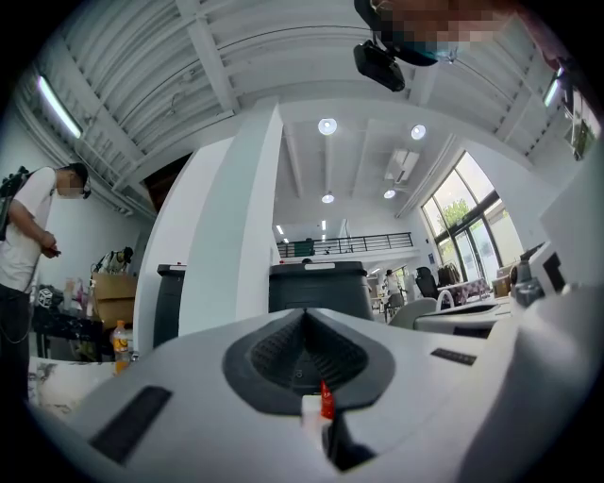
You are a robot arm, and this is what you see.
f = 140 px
How far from the camera would you say the black cabinet @ (316, 289) is? Reply in plain English.
Answer:
From the viewpoint of this photo, the black cabinet @ (316, 289) is 0.60 m away.
Is the spot at pixel (349, 164) nearer than 2.1 m to the camera or not?
Answer:
no
Please report the distance between the lens and the spot at pixel (288, 244). Reply in plain English.
Answer:
The spot at pixel (288, 244) lies at roughly 6.48 m from the camera.
What depth does the camera see the spot at pixel (258, 298) at? Reply in plain English.
Answer:
The spot at pixel (258, 298) has a depth from the camera of 0.44 m.
